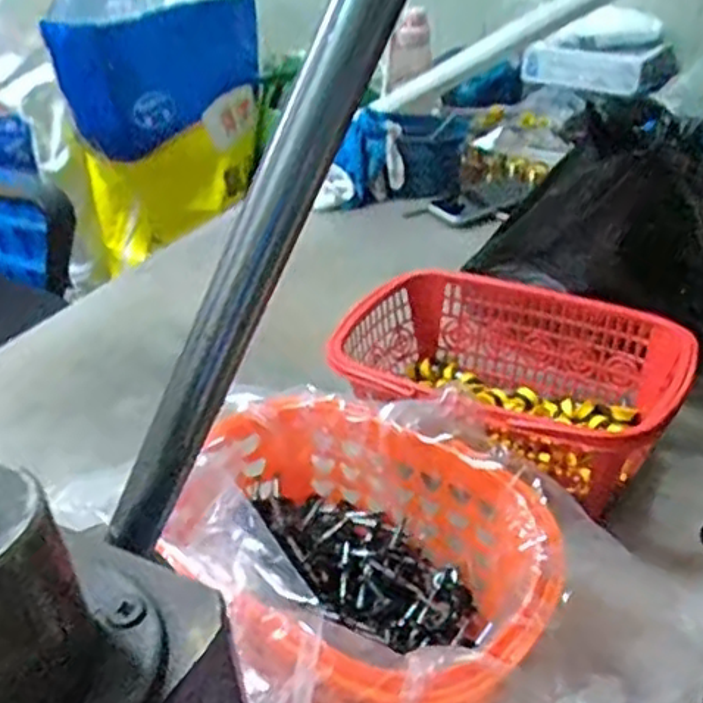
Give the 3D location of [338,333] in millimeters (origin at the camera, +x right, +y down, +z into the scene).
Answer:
(-11, -15, 697)

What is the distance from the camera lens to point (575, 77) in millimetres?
1397

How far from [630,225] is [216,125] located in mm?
970

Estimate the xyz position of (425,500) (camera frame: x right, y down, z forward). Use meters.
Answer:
(0.052, 0.105, 0.573)

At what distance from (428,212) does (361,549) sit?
2.208ft

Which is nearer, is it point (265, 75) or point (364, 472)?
point (364, 472)

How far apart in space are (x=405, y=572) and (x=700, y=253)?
0.41 metres

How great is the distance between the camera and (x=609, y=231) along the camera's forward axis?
78.6 centimetres

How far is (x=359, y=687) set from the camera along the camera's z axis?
399mm

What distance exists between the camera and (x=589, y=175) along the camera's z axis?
0.74m

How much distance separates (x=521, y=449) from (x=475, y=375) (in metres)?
0.18

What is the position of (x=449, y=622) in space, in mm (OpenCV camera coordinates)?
(65, 182, 540)

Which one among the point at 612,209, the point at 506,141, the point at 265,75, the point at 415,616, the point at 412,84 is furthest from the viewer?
the point at 265,75

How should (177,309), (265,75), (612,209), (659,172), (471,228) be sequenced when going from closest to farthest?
1. (659,172)
2. (612,209)
3. (177,309)
4. (471,228)
5. (265,75)

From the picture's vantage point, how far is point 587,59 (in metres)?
1.38

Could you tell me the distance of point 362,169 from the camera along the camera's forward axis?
1.20 metres

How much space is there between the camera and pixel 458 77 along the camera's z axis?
1477 millimetres

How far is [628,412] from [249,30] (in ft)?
3.78

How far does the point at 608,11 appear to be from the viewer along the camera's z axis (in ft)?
4.61

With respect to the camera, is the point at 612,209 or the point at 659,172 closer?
the point at 659,172

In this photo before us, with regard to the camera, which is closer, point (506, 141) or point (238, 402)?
point (238, 402)

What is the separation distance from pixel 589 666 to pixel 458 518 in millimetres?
129

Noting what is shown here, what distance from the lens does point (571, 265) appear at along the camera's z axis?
0.87m
